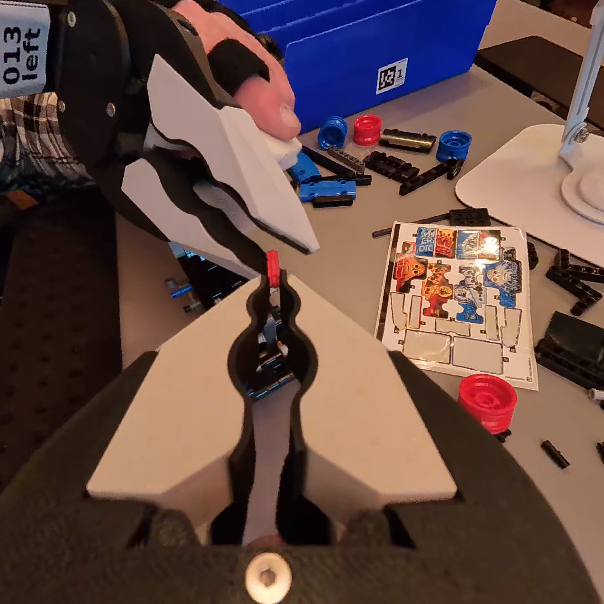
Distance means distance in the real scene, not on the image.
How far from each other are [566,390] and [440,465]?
24.0 centimetres

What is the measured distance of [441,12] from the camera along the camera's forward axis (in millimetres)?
446

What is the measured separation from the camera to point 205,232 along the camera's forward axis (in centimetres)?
16.9

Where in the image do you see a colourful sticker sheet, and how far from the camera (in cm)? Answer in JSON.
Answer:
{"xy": [458, 298], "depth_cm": 31.0}

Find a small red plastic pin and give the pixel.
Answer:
(271, 267)

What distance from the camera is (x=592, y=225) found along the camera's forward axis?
34.2cm

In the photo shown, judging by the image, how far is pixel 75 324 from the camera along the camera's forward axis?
0.959ft

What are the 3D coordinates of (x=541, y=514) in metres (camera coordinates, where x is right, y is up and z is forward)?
(0.037, -0.034, 0.063)

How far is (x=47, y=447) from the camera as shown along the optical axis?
0.215 feet

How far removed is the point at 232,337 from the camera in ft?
0.320

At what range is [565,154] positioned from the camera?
397mm

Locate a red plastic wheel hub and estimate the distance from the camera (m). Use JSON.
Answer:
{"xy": [488, 401], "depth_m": 0.240}

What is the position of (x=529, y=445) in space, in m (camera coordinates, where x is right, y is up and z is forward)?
(0.134, -0.088, 0.239)

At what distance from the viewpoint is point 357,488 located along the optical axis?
0.213ft

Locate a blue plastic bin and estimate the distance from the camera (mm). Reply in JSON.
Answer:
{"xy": [384, 22], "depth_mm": 421}

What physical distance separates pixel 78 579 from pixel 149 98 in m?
0.175
